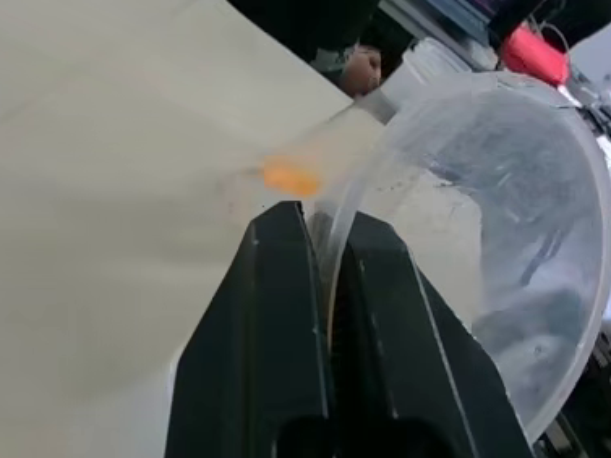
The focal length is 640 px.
The distance between the lens and point (477, 345) is seven centimetres.
The estimated distance from point (367, 217) to point (410, 8) is one hundred twelve centimetres.
In this photo, of point (333, 99) and point (553, 356), the one closer to the camera is point (553, 356).
The range from the camera to point (493, 214) is fourteen centimetres.
Looking at point (410, 8) and point (563, 314), the camera sits closer to point (563, 314).
